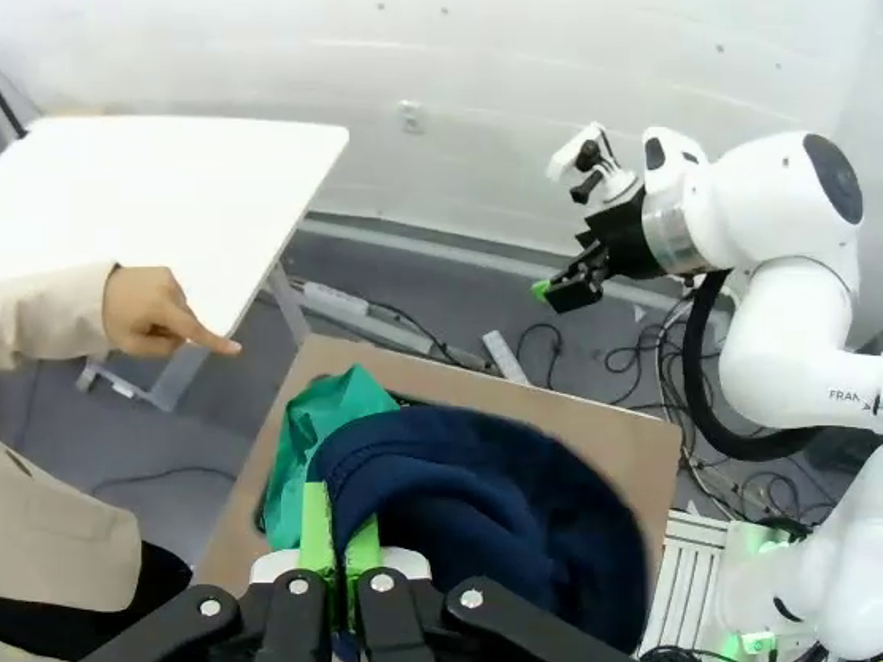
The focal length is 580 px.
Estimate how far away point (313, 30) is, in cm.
151.9
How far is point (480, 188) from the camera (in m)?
1.84
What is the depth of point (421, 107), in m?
1.64
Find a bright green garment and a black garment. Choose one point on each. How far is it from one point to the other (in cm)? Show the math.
Bright green garment: at (334, 402), depth ~ 69.0 cm
Black garment: at (42, 629), depth ~ 66.2 cm
Gap across the image ~ 54.0 cm
Depth gap = 69.0 - 66.2 = 2.8 cm
Distance = sqrt(gap across the image**2 + depth gap**2) = sqrt(54.0**2 + 2.8**2) = 54.1 cm
